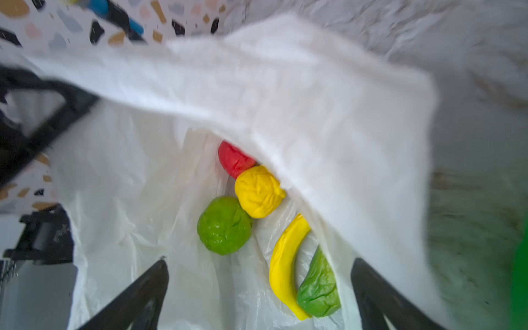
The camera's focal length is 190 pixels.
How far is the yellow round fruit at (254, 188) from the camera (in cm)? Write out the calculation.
Real span ≈ 6.3 cm
Opposite edges: (240, 173), (274, 209)
Span in the image = √((274 - 240)² + (209 - 173)²) = 50 px
Depth = focal length × real span / span in the image = 190 × 6.3 / 50 = 23.9 cm
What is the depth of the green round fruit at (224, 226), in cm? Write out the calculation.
Real span ≈ 6.8 cm
Opposite edges: (208, 205), (239, 247)
Span in the image = √((239 - 208)² + (247 - 205)²) = 52 px
Depth = focal length × real span / span in the image = 190 × 6.8 / 52 = 24.8 cm
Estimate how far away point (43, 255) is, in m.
0.286
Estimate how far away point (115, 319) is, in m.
0.061
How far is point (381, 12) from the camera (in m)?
0.317
